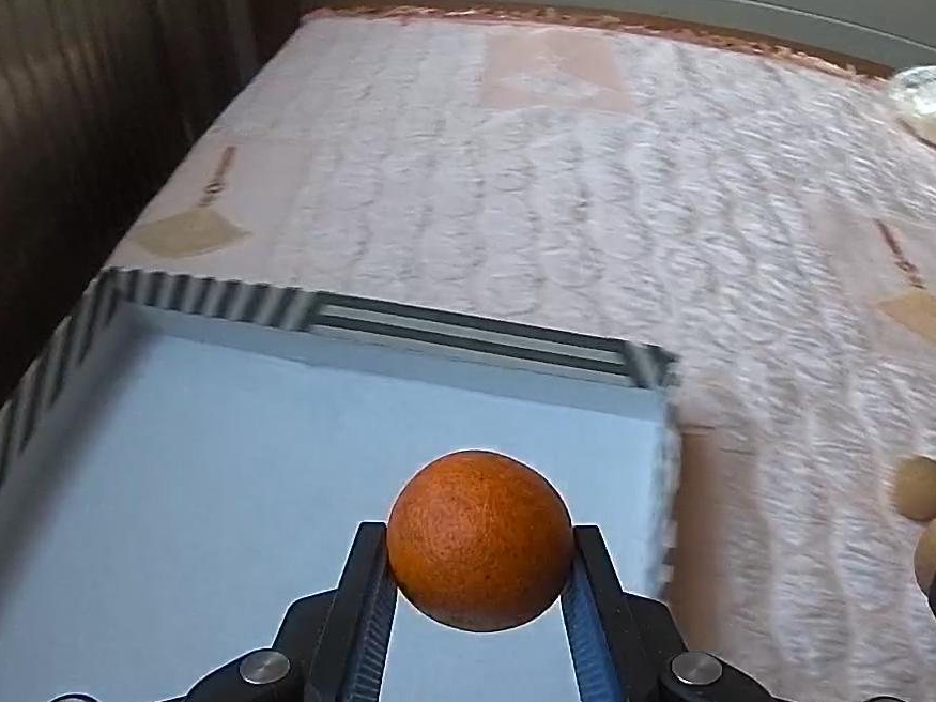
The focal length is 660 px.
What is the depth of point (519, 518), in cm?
10.3
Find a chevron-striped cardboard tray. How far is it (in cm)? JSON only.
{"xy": [183, 470], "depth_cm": 22.0}
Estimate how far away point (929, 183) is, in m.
0.369
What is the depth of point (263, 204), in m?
0.326
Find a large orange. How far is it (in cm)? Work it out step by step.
Position in the image: (480, 533)
Edges: (387, 540), (571, 540)
Apparent span = 571 - 387 = 184 px
Physical span: about 3.1 cm
Distance from the camera = focal length * physical span / apparent span = 660 * 3.1 / 184 = 11.1 cm
